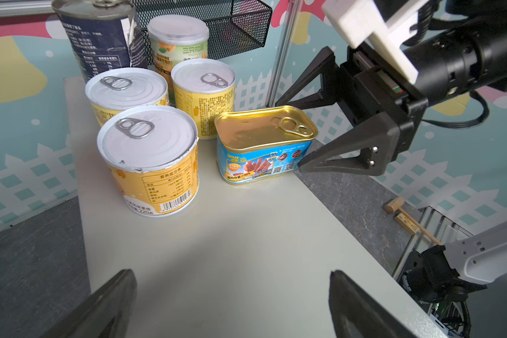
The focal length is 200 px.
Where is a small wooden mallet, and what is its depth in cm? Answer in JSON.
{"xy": [392, 207], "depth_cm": 63.2}
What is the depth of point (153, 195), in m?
0.16
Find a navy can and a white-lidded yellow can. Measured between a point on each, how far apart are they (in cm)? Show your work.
Navy can: pixel (101, 23), depth: about 18.5 cm
White-lidded yellow can: pixel (202, 77), depth: about 22.6 cm
Offset across the image: about 9.5 cm
Depth offset = 22.6 - 18.5 = 4.1 cm
Distance = sqrt(offset across the image^2 + depth offset^2) = sqrt(9.5^2 + 4.1^2) = 10.3 cm
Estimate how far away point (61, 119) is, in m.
0.48
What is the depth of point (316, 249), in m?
0.17
